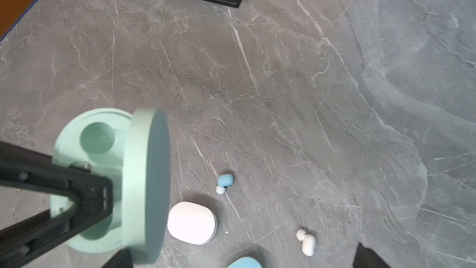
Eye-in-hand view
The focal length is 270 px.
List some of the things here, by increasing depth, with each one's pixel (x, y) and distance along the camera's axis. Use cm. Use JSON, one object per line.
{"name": "white oval object", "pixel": [309, 241], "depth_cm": 30.4}
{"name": "white oval object", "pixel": [190, 222], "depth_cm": 31.6}

